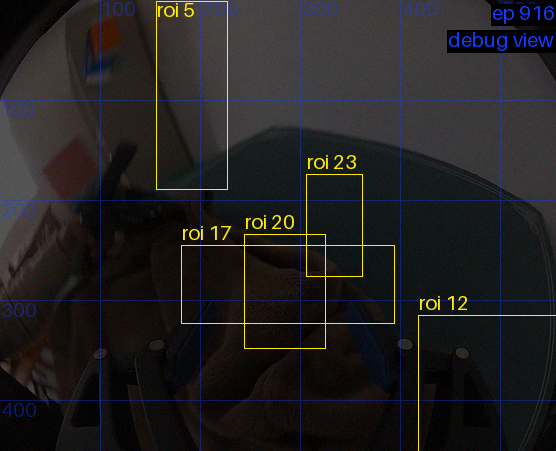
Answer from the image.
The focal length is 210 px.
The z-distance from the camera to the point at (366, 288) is 21.0 cm.
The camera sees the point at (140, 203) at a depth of 19.8 cm.
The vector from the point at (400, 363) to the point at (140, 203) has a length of 25.8 cm.
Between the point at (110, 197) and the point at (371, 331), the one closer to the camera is the point at (371, 331).
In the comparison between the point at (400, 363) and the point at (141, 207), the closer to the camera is the point at (400, 363).
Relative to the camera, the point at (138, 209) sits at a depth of 19.4 cm.
